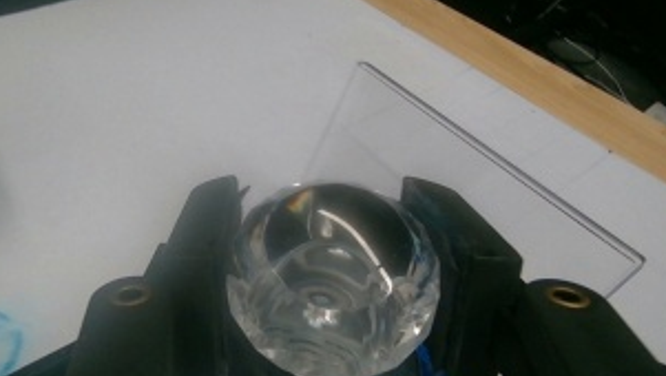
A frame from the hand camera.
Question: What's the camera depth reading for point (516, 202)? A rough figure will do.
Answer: 19 centimeters

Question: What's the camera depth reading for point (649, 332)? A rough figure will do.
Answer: 25 centimeters

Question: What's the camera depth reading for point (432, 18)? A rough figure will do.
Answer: 49 centimeters

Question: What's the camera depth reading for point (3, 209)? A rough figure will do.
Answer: 25 centimeters

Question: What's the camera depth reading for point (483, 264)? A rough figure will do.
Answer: 8 centimeters

